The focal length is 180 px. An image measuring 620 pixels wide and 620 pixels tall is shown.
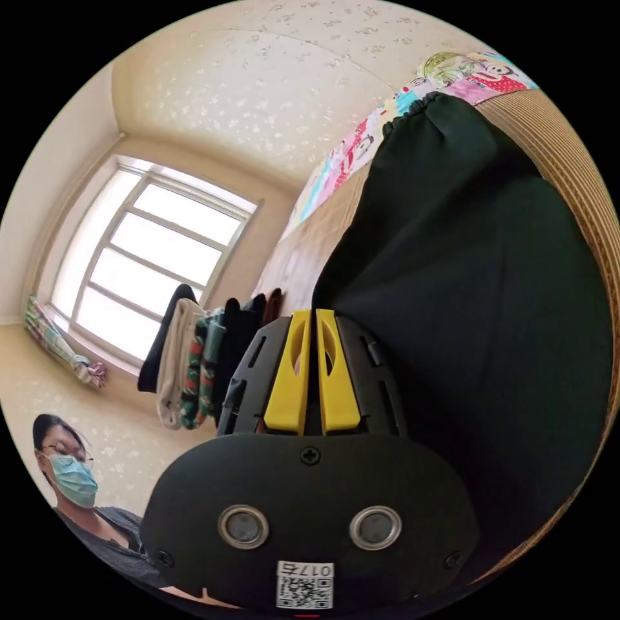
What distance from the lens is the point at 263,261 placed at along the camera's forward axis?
1.610m

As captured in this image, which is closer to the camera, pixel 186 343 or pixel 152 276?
pixel 186 343

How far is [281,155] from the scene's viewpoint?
1179mm

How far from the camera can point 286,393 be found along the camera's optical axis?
6.9cm

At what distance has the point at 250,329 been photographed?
1.721 ft

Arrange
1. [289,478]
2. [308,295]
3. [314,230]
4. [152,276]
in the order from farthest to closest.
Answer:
1. [152,276]
2. [314,230]
3. [308,295]
4. [289,478]

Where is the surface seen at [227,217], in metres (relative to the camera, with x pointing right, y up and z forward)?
(-0.892, 1.074, 1.675)

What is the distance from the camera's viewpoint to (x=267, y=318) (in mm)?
555

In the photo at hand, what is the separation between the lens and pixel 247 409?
0.205 feet

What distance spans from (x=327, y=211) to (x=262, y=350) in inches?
21.68

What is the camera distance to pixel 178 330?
0.484 meters

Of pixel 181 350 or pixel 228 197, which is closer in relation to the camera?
pixel 181 350

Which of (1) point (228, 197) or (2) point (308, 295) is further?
(1) point (228, 197)

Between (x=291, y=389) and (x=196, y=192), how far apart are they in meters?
2.273

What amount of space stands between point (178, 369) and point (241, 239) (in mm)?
1400

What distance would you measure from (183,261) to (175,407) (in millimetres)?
1599

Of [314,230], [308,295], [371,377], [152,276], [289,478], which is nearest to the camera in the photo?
[289,478]

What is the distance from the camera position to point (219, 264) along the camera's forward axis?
1577 millimetres

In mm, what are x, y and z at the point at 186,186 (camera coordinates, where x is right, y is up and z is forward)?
(-1323, 1405, 1371)

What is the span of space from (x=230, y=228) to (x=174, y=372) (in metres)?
1.732

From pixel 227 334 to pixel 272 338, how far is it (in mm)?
443

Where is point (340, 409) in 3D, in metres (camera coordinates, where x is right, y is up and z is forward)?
(0.012, -0.035, 0.063)

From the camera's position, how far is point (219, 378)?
1.460ft
